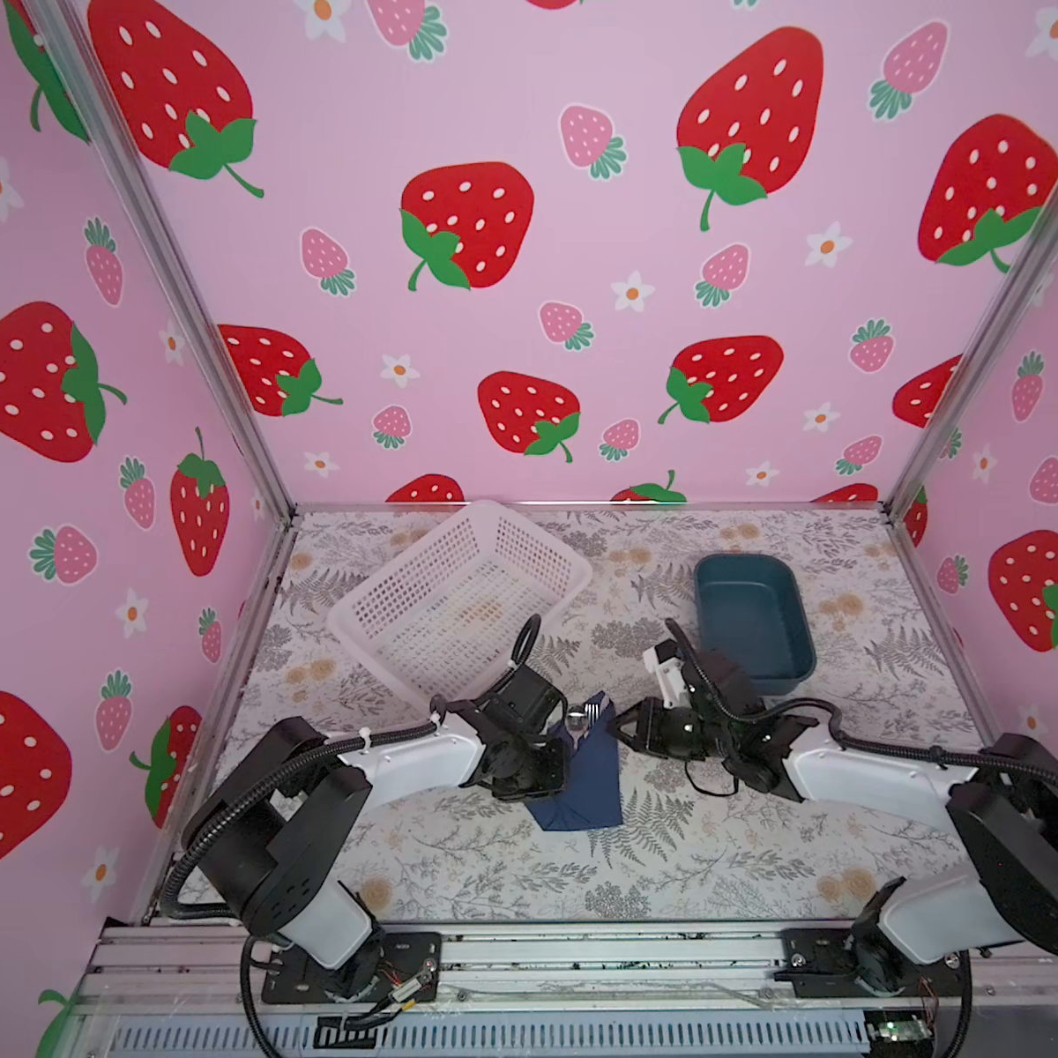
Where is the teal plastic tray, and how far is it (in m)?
(753, 618), 1.108 m
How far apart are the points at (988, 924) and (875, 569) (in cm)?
72.6
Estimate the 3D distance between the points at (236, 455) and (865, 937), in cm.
116.0
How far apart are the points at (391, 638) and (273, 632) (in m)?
0.20
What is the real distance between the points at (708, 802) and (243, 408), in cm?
96.5
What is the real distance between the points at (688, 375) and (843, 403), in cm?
28.1
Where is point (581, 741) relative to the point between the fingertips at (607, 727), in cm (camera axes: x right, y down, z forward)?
-3.2, 3.7, 7.3
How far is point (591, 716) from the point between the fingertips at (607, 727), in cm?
9.6
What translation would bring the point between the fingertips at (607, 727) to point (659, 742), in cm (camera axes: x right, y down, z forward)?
5.7, -0.3, -8.6
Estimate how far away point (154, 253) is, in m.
0.87
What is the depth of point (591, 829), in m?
0.86
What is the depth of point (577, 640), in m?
1.06
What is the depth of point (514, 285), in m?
0.95
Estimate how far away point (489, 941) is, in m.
0.78
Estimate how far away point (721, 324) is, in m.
1.01
